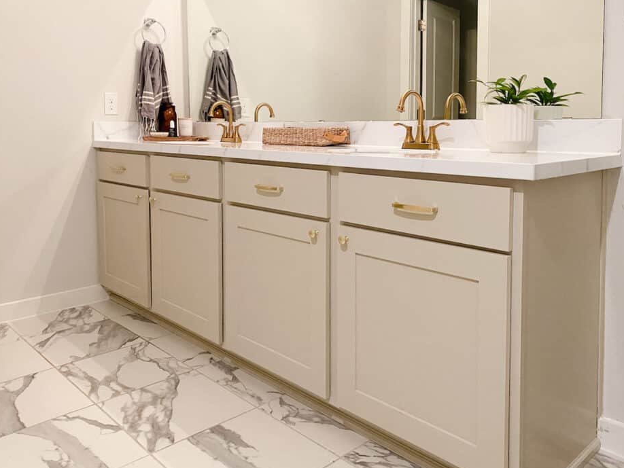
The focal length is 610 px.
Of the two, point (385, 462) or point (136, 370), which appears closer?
point (385, 462)

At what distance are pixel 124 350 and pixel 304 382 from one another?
3.21 feet

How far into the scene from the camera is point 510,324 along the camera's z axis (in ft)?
4.62

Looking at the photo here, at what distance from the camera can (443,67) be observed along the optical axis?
2.07 m

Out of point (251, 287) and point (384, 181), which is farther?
point (251, 287)

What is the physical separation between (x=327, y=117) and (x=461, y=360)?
136cm

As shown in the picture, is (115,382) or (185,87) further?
(185,87)

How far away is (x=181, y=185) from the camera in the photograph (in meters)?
2.52

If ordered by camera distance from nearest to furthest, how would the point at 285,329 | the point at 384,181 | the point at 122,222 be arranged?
the point at 384,181 → the point at 285,329 → the point at 122,222

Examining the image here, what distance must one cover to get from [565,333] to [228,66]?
2150mm

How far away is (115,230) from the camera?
121 inches

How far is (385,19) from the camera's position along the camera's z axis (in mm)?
2251

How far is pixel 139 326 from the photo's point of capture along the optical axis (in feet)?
9.46

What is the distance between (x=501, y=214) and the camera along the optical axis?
1.38 meters

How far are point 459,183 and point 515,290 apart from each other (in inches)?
11.2

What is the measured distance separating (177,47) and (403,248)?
2234 millimetres

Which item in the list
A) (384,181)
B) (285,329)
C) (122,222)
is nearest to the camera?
(384,181)

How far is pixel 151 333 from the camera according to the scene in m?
2.79

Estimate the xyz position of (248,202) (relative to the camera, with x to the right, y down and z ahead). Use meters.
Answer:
(-0.22, -0.11, 2.15)

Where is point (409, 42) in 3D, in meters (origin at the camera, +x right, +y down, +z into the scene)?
(0.35, -0.69, 2.17)

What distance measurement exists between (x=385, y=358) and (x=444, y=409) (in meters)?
0.22

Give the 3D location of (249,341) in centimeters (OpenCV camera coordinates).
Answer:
(-23, 39, 221)

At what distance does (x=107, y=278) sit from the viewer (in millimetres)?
3182
